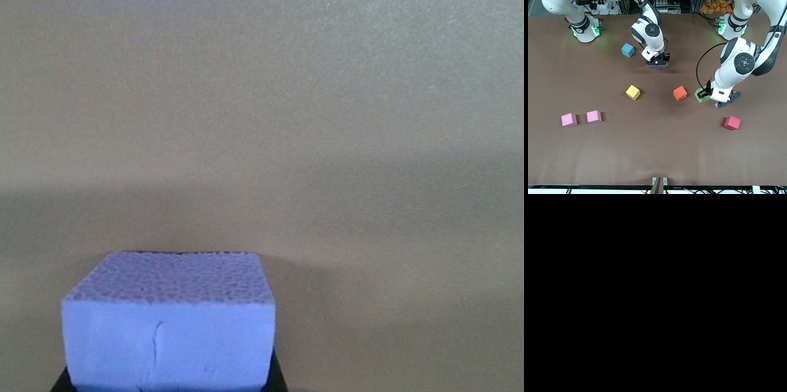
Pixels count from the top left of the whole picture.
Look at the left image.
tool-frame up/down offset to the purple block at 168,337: 27 mm up
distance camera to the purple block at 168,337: 121 mm
